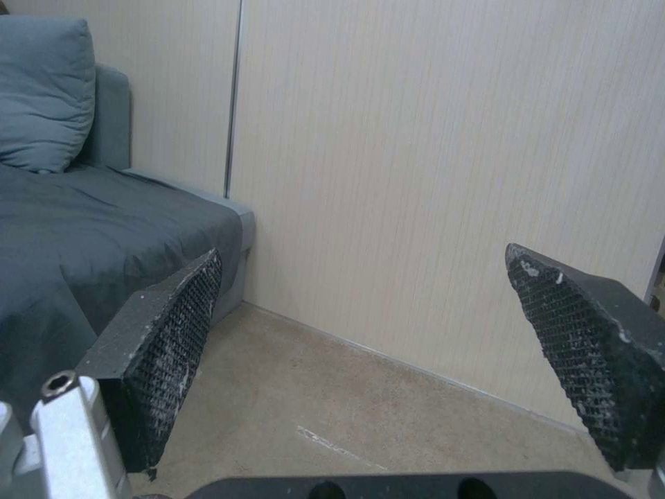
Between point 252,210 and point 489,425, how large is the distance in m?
0.916

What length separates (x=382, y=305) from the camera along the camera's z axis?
1.137 m

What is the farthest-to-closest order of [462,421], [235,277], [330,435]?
[235,277] > [462,421] > [330,435]

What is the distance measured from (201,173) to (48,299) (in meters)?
0.765

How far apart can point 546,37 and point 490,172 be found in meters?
0.288

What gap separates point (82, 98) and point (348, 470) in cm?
119.9

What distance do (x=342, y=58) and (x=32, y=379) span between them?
36.44 inches

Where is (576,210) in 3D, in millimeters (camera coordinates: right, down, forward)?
(673, -86, 929)

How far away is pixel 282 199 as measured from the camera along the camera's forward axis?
1168 mm

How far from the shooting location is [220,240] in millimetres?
998

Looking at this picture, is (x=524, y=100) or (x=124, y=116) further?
(x=124, y=116)

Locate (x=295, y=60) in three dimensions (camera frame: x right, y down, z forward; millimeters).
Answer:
(-121, -457, 1075)

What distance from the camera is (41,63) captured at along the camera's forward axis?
1.065m

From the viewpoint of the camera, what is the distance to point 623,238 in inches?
35.57

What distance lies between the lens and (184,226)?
34.45 inches

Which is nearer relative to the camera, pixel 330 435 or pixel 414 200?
pixel 330 435

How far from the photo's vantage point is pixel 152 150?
128.3cm

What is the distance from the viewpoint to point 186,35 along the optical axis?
45.78 inches

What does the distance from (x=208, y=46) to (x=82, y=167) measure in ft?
1.702

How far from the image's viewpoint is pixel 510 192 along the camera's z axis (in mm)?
969

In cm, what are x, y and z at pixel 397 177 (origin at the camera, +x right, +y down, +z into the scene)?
(19.8, -17.3, 104.9)

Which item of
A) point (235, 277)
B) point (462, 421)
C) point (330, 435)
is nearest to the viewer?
point (330, 435)
